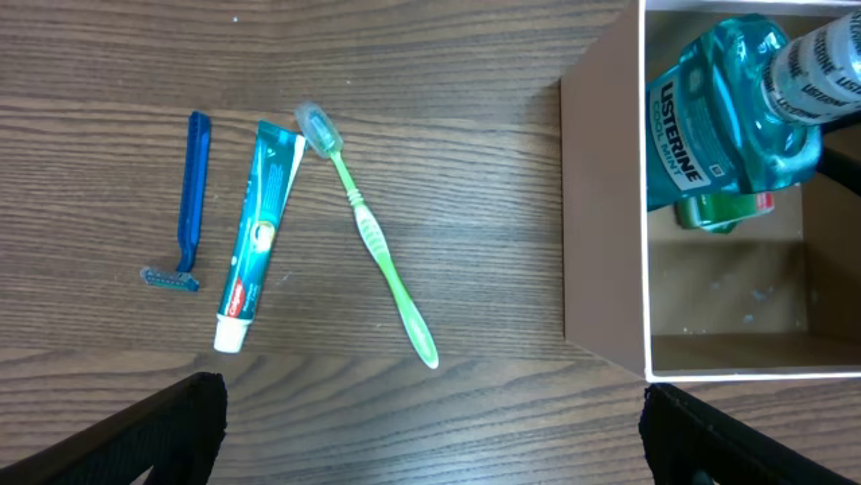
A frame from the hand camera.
Suppose someone rolled the tube directly at the bottle @ <755, 86>. Would it head toward the right or left of the photo? right
If this image were displayed mirrored, would the tube show up on the right or left half? right
Advising a photographer using on-camera flash on two matching objects: which risks being overexposed, the tube or the bottle @ <755, 86>? the bottle
If I tell someone to run a cable straight from the camera to one object, which needs less cable, the bottle @ <755, 86> or the tube? the bottle
